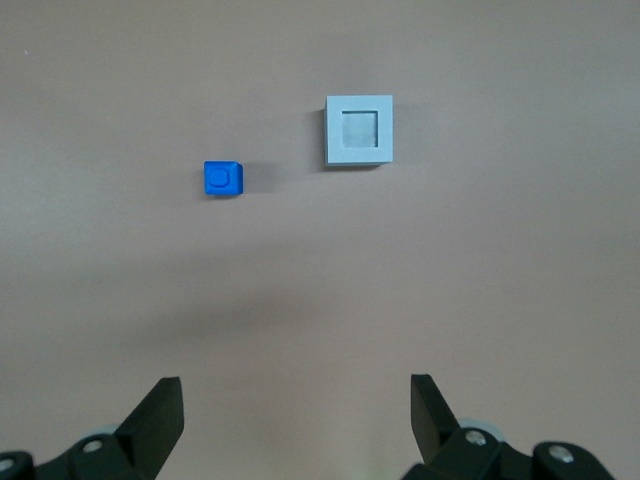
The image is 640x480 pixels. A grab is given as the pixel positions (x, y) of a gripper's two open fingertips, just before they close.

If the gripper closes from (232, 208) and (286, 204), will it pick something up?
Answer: No

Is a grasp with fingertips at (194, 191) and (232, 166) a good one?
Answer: No

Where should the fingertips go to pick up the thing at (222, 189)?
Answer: [[201, 179], [247, 179]]

